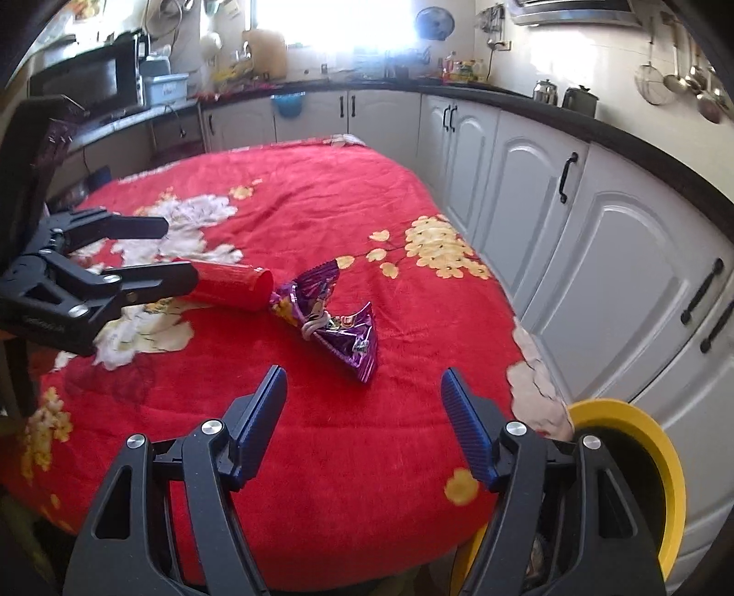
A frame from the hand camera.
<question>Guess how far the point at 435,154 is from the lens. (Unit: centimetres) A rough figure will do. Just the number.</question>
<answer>127</answer>
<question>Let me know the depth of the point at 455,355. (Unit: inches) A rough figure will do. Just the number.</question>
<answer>6</answer>
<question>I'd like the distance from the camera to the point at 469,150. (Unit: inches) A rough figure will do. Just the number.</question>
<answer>36</answer>
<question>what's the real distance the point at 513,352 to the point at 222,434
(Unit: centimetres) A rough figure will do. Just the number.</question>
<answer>16</answer>
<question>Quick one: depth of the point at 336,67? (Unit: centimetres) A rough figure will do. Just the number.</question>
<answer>147</answer>
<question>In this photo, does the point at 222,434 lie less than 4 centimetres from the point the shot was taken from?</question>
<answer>No</answer>
